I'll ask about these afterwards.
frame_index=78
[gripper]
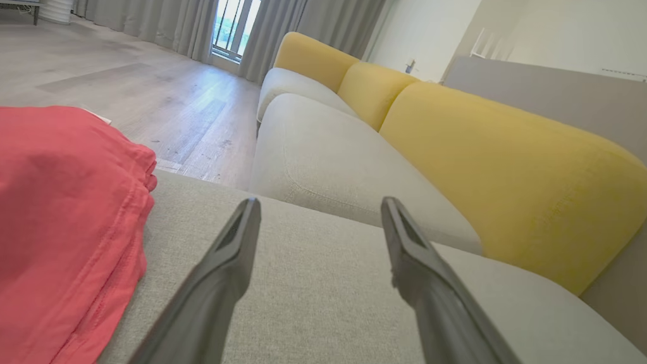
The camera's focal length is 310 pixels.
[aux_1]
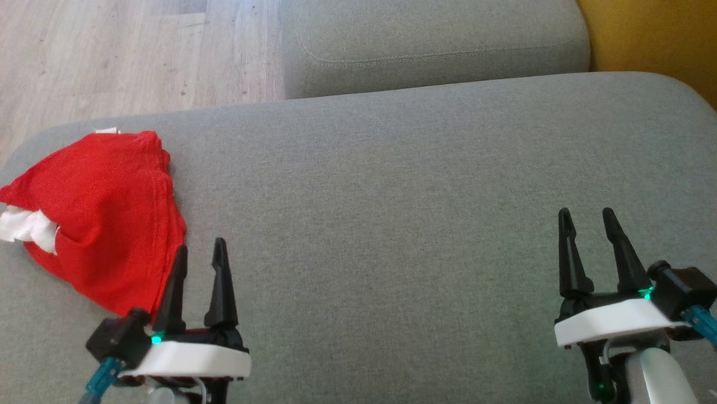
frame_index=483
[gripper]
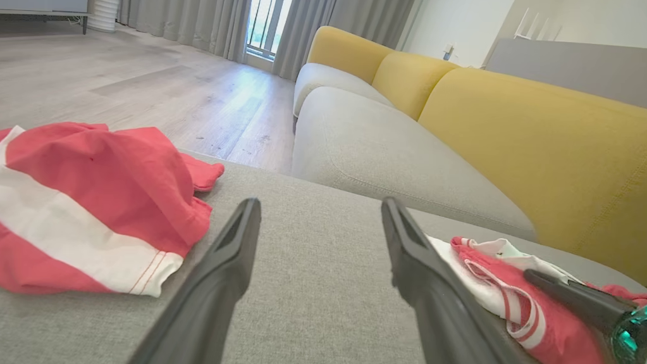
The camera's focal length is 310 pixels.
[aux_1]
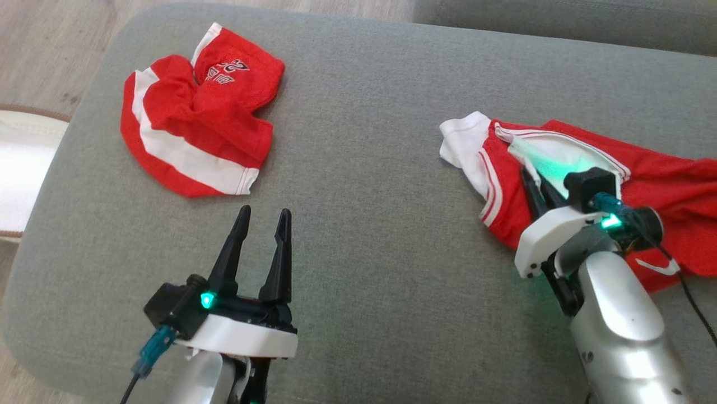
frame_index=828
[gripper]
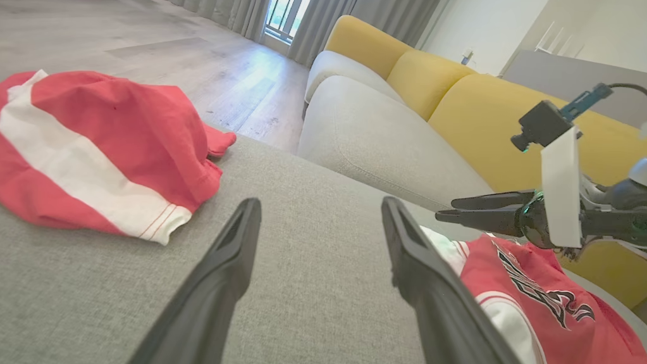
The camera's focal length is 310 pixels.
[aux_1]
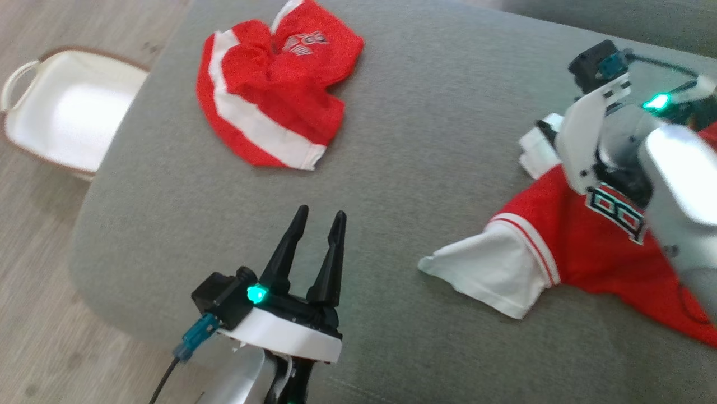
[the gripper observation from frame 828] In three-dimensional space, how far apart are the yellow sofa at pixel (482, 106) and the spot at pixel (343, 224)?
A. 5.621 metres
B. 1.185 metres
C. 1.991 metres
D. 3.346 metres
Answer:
B
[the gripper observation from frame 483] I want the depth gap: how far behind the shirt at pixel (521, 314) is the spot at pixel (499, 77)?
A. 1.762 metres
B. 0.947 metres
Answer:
B
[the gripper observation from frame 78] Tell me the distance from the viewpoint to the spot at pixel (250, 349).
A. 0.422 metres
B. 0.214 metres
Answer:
B
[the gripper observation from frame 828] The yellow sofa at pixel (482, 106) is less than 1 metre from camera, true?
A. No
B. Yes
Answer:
A
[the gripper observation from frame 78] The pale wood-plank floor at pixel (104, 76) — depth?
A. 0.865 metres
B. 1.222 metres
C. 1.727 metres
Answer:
C
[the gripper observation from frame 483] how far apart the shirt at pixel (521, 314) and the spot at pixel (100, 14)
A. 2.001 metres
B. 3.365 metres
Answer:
B
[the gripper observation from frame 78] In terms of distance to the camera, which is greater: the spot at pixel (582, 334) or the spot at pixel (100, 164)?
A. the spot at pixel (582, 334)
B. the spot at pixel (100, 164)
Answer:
A
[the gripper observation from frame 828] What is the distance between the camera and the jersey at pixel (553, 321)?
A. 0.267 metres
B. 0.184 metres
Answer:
A
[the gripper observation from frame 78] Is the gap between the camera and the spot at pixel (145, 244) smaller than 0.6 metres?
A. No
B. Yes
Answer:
B
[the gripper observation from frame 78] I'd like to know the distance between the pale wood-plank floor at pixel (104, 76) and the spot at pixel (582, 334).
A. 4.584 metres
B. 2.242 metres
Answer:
B
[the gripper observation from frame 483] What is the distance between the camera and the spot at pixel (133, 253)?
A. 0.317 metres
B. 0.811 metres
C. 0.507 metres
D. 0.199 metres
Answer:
D
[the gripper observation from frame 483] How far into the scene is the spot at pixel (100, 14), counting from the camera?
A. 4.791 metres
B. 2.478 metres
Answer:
B
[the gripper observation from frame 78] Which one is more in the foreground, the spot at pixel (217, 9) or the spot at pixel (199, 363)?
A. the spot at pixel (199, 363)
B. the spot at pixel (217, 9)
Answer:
A
